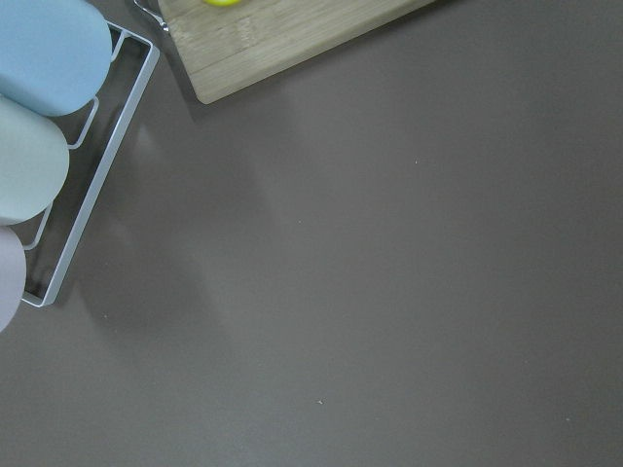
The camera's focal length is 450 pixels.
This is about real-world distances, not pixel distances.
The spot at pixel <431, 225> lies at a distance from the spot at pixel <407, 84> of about 10.9 cm.
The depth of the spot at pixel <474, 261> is 34.4 cm.
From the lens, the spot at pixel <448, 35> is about 34.0 cm away.
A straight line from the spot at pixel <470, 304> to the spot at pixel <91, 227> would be 30.6 cm long.
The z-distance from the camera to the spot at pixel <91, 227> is 36.7 cm.
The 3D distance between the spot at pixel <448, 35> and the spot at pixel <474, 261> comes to 17.1 cm.
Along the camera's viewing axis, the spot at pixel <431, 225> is 34.6 cm out.
